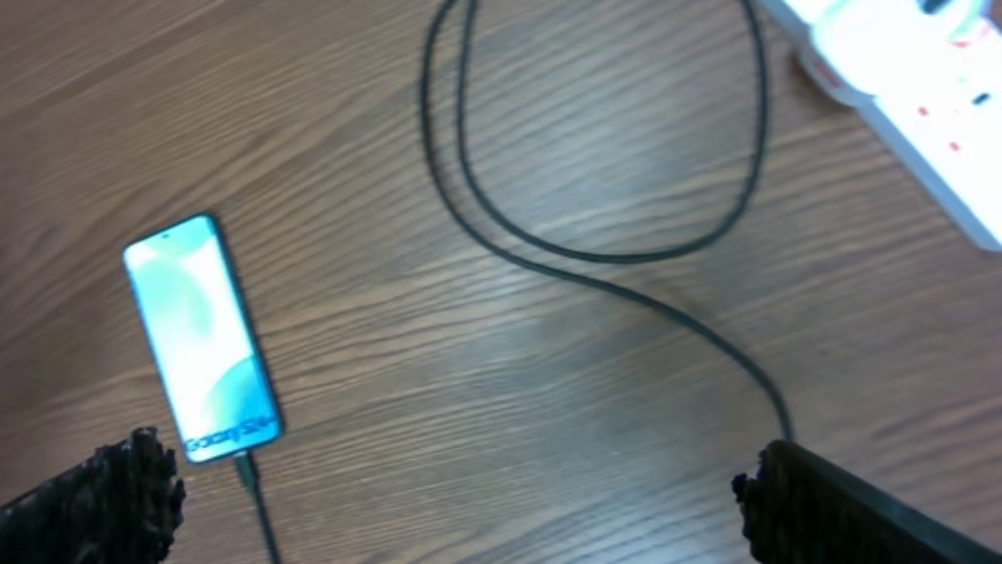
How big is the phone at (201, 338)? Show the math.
Physical size ≈ 15.6 cm
Opposite edges: (166, 227), (238, 450)
Size in the image = √((238 − 166)² + (450 − 227)²) = 234 px
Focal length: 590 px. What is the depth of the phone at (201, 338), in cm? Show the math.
Depth = focal length × physical size / size in the image = 590 × 15.6 / 234 = 39.3 cm
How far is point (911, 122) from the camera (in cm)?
28.9
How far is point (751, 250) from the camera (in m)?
0.329
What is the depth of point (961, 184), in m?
0.285
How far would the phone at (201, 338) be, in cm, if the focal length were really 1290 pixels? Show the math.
Depth = focal length × physical size / size in the image = 1290 × 15.6 / 234 = 86.0 cm
